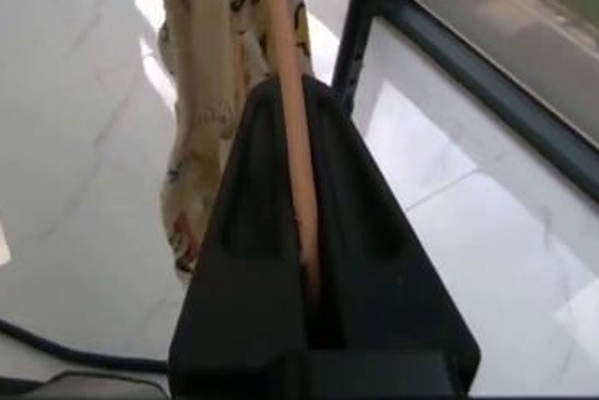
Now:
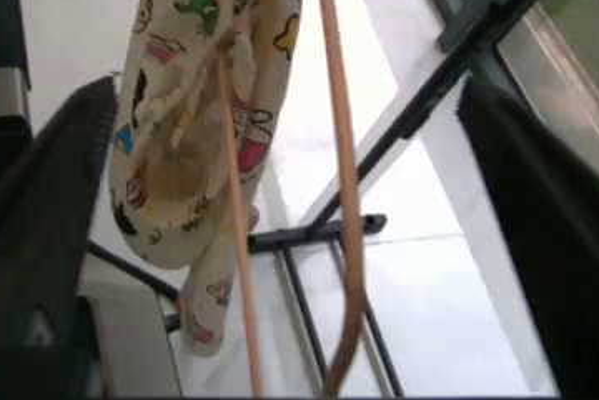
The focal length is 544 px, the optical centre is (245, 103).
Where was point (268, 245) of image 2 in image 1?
hidden
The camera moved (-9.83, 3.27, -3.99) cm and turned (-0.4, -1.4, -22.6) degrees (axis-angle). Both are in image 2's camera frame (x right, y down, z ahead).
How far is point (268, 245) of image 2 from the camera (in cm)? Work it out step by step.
In image 1: hidden, so can't triangulate
Depth ≈ 137.5 cm
